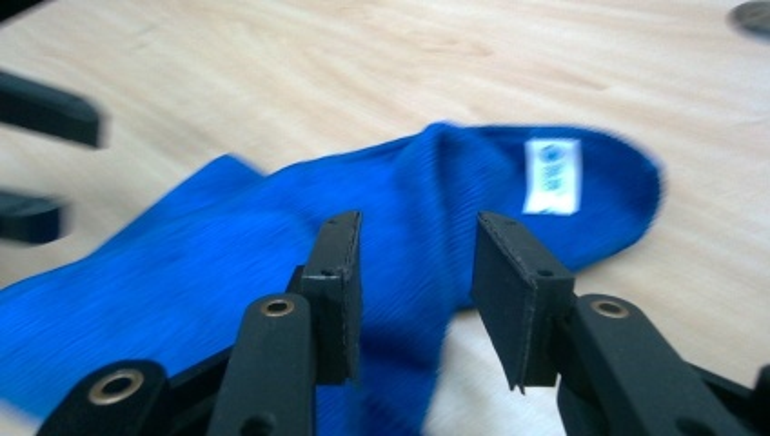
For a two-finger grasp, how wide is the small white tag? (Unit: centimeters) Tell me briefly.
=> Around 2.3 cm across.
nearer the camera? the blue microfibre cloth or the small white tag
Tell me briefly.
=> The blue microfibre cloth, by the look of it.
How long is the small white tag in actual size? (Unit: centimeters) Tell me briefly.
=> It measures roughly 3.4 cm.
